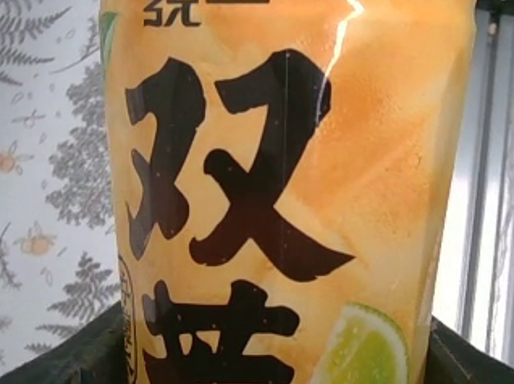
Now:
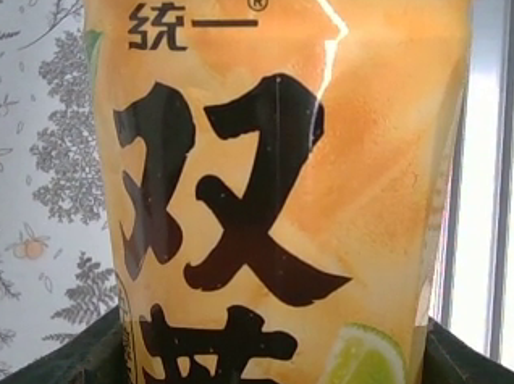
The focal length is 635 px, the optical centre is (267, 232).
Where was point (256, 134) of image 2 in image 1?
moved
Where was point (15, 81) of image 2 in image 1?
[44, 99]
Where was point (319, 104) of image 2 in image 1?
moved
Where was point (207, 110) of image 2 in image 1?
moved
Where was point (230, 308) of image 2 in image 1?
moved
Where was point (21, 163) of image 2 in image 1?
[39, 169]
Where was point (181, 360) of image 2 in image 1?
moved
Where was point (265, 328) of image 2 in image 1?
moved
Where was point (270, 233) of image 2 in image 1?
moved
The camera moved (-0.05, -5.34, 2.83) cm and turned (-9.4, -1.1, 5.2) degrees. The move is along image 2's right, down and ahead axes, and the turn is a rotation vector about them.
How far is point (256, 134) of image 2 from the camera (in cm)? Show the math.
Match in image 1: it moved, so can't triangulate
Depth by eye ≈ 7.9 cm
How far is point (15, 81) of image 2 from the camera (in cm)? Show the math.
Match in image 1: (44, 99)
Lens distortion: small
Corrected for the turn = (44, 99) rotated by (9.4, 1.1, -5.2) degrees = (31, 8)
Shift in y = 8 - 81 = -73 px
Pixels from centre = 8 - 232 = -224 px
Depth = (focal length × move down - pixels from centre × move ahead) / shift = (635 × (-5.34) - (-224) × 2.83) / (-73) = (-3390.9 - (-633.92)) / (-73) = -2756.98 / (-73) = 37.8 cm
